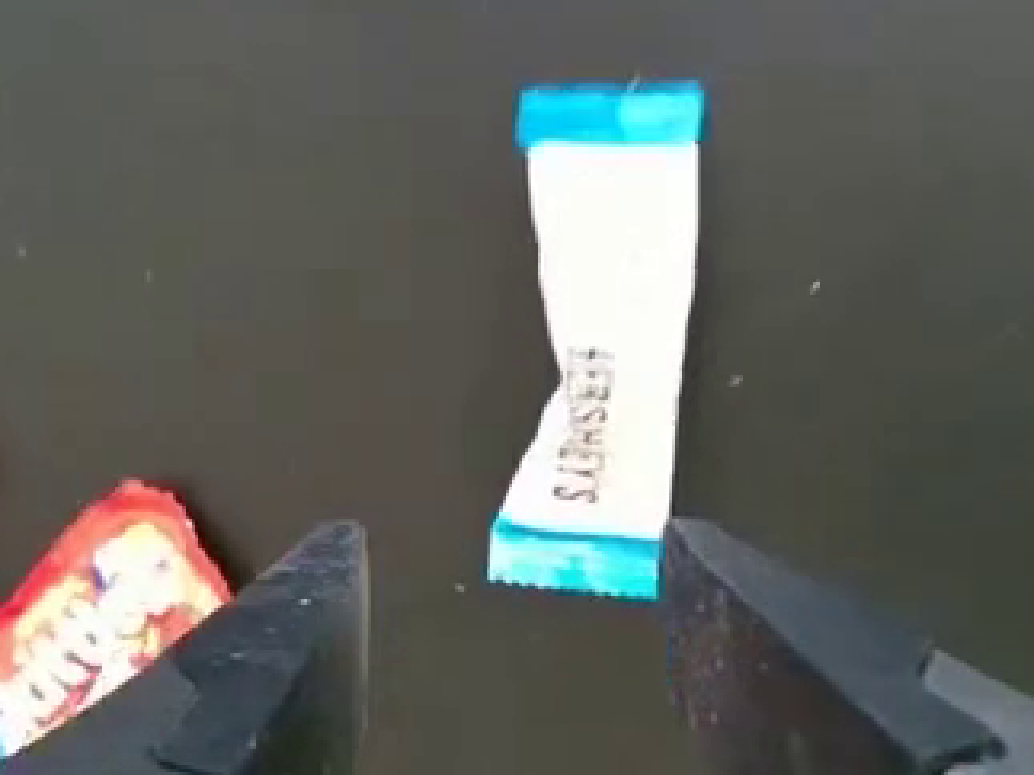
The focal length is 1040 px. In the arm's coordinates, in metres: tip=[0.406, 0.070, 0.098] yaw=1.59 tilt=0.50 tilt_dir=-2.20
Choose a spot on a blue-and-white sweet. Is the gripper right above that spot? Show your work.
Blue-and-white sweet: at (603, 334)
Spot straight below the gripper: (678, 459)
Offset right in the picture ~ -0.014 m
Offset up in the picture ~ 0.023 m
Picture right, in the arm's axes = (cos(yaw), sin(yaw)) = (cos(1.59), sin(1.59)) = (-0.019, 1.000)
Picture up, in the arm's axes = (-sin(yaw), cos(yaw)) = (-1.000, -0.019)
Move = offset right * picture right + offset up * picture up = -0.014 * (-0.019, 1.000) + 0.023 * (-1.000, -0.019) = (-0.023, -0.014) m
Target = tip + move = (0.406, 0.070) + (-0.023, -0.014) = (0.383, 0.056) m
Distance to move = sqrt((-0.023)**2 + (-0.014)**2) = 0.027 m
Lined up (within 0.02 m)? 0.027 >= 0.02, so no
